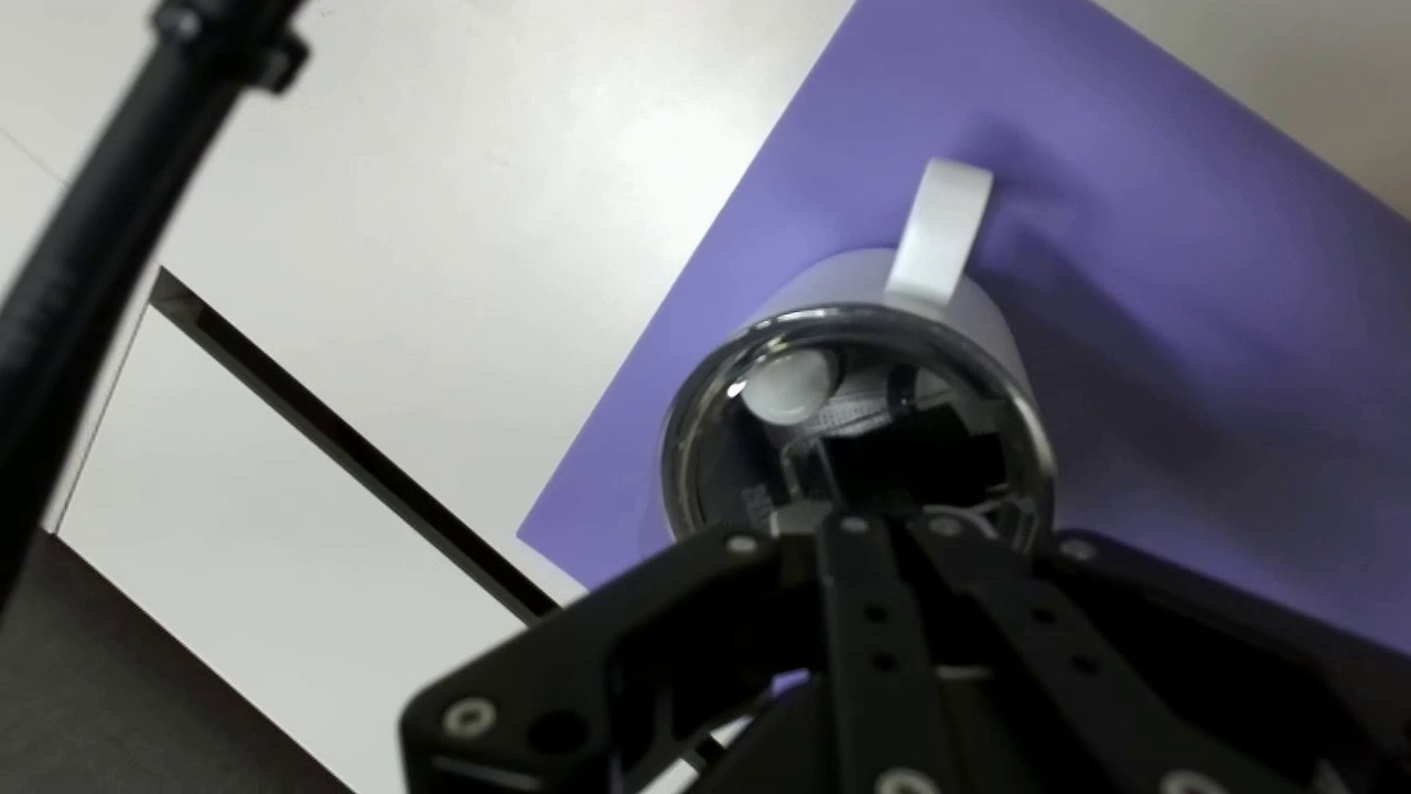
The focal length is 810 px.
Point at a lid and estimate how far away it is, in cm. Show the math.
Location: (850, 409)
Endpoints: (668, 417), (1041, 430)
Span in the image = sqrt((1041 - 668)**2 + (430 - 417)**2) = 373 px
True span ~ 7.9 cm
Depth = focal length * true span / span in the image = 810 * 7.9 / 373 = 17.2 cm
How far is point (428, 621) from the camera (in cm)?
35.9
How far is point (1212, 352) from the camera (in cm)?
23.6
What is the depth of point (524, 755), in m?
0.085
